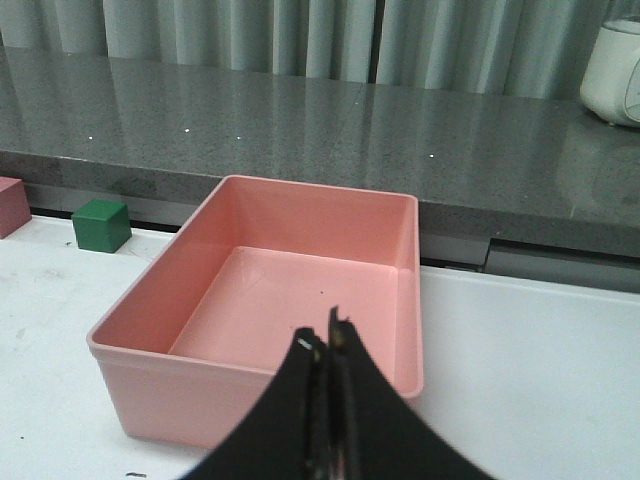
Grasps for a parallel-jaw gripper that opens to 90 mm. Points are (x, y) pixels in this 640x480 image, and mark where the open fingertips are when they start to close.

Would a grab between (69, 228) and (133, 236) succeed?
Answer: Yes

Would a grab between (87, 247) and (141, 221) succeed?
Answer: No

